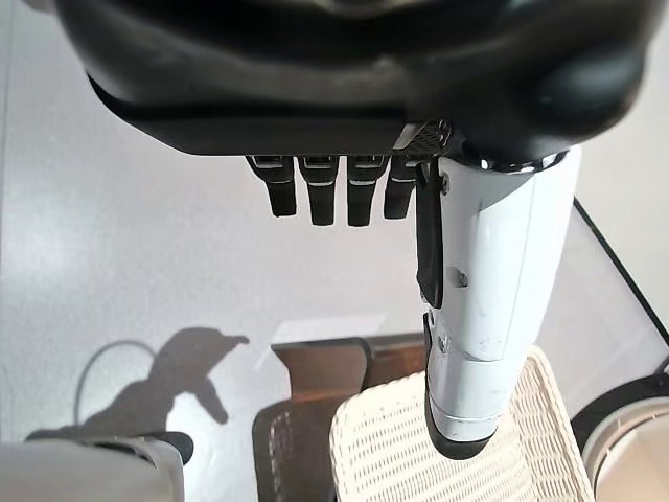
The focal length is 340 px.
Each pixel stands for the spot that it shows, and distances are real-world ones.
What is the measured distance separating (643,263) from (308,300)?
1.888 meters

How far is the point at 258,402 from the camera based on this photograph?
0.634m

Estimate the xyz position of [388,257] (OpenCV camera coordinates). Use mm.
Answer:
(130, 32, 959)

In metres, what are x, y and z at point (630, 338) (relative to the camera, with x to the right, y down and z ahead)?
(1.333, 0.424, 1.567)

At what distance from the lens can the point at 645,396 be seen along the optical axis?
0.579 m

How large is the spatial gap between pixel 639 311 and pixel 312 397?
73.68 inches

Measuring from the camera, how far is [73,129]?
68.7cm

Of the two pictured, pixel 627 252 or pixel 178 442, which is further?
pixel 627 252

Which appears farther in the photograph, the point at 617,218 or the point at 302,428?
the point at 617,218

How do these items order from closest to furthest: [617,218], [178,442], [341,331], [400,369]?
[400,369] → [178,442] → [341,331] → [617,218]

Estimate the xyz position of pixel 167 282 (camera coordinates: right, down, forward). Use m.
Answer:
(-0.331, 0.069, 0.649)

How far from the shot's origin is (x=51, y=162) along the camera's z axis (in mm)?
640

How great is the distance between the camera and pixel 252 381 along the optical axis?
645mm

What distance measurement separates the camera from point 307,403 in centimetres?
67.6

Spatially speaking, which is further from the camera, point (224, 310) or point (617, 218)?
point (617, 218)

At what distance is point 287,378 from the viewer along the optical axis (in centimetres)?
68.0

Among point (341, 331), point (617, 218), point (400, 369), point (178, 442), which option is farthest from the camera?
point (617, 218)

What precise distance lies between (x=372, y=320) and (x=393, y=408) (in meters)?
0.501

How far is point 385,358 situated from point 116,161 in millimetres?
670

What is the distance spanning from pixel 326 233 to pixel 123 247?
44.4 cm

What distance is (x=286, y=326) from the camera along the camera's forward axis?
2.381 ft

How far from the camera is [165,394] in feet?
1.873

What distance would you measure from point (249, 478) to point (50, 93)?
2.745 feet
